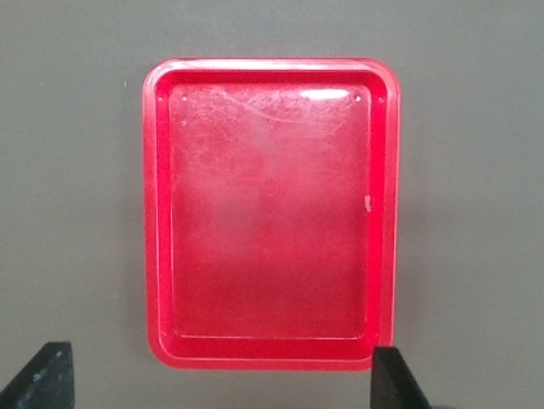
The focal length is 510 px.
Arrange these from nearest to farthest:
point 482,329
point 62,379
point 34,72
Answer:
point 62,379 < point 34,72 < point 482,329

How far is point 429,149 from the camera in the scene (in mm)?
552

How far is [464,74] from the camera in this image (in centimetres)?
53.8

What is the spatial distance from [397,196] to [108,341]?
0.366 metres

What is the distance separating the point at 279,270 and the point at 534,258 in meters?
0.283

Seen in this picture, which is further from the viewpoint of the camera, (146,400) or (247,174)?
(146,400)

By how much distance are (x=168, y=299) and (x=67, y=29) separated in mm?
315

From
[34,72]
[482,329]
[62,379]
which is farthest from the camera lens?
[482,329]

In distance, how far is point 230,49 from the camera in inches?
21.06

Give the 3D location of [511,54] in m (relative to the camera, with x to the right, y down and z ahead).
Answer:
(0.255, -0.160, 0.534)

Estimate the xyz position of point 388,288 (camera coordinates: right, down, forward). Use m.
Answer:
(0.125, 0.090, 0.556)

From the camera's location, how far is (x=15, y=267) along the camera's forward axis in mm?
577

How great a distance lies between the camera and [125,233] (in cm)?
56.9

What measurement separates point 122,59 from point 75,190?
0.504 feet

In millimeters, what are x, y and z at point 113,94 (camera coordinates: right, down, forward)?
(-173, -121, 544)

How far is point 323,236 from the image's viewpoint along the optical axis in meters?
0.567

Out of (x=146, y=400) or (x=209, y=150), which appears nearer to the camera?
(x=209, y=150)

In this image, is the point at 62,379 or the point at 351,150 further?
the point at 351,150

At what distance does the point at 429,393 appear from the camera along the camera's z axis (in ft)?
1.963

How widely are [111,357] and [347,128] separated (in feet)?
1.229

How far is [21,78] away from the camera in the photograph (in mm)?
541

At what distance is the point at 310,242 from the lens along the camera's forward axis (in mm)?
569

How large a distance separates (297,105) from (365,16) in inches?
4.67
